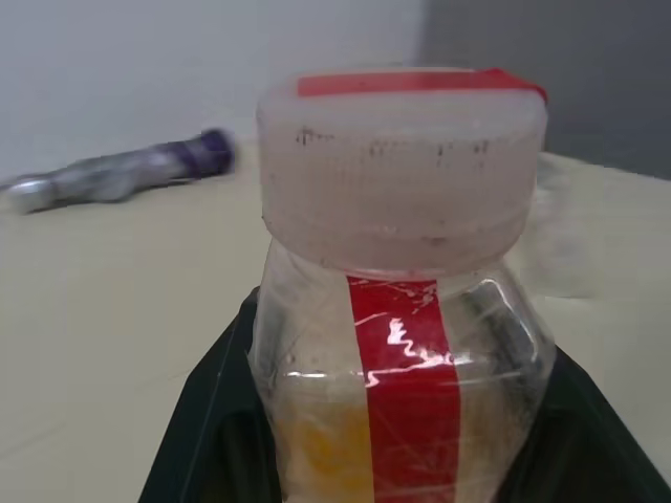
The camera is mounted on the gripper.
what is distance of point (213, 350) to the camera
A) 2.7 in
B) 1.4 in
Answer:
A)
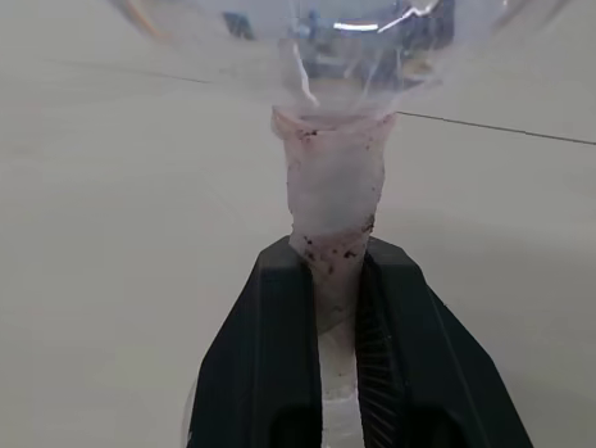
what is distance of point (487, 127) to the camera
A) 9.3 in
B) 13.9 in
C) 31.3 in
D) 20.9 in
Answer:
A)
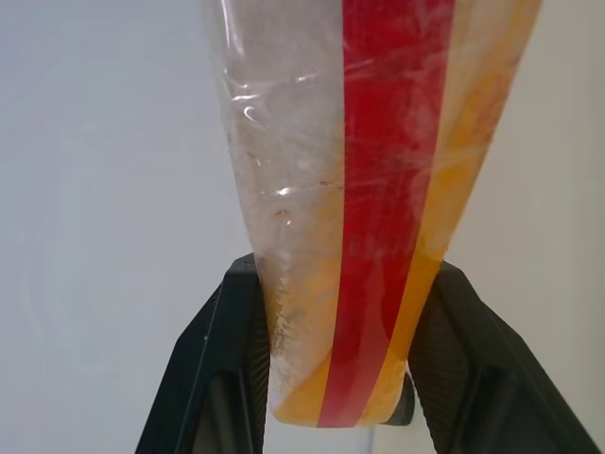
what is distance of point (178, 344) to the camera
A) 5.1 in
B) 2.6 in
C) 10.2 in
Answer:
B)
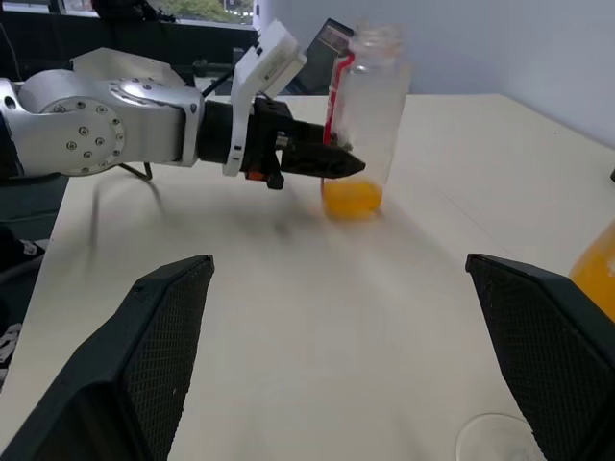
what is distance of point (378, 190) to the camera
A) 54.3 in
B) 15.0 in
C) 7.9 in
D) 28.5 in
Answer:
B)
